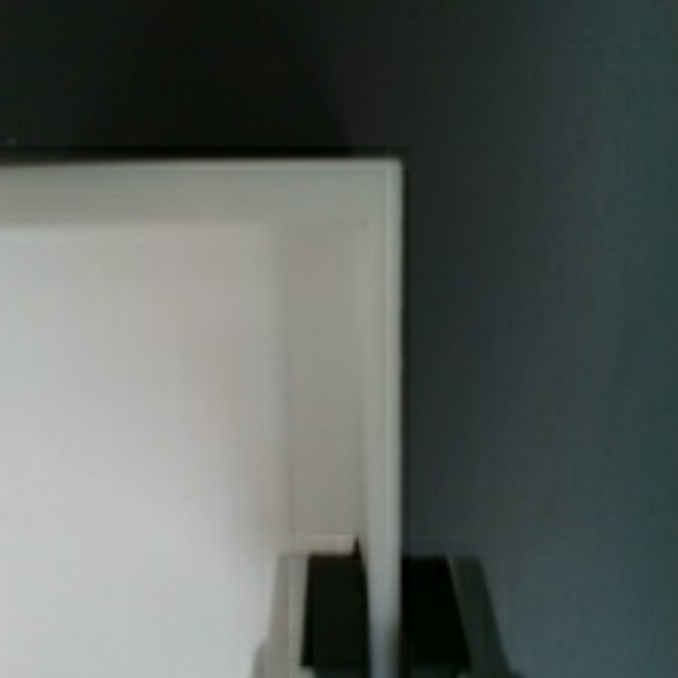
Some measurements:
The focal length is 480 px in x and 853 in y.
**Question:** i need the depth for point column 457, row 71
A) 75 millimeters
B) 175 millimeters
C) 49 millimeters
D) 115 millimeters
**Answer:** B

**Question:** For this image, determine the depth of point column 457, row 345.
A) 186 millimeters
B) 261 millimeters
**Answer:** A

**Question:** Looking at this photo, what's the depth of point column 442, row 159?
A) 179 millimeters
B) 95 millimeters
**Answer:** A

**Question:** For this image, is point column 290, row 147 less than 70 millimeters away from the camera?
A) Yes
B) No
**Answer:** B

**Question:** Compute the norm of the vector from point column 491, row 402 to point column 290, row 147.
A) 188 millimeters
B) 134 millimeters
C) 96 millimeters
**Answer:** C

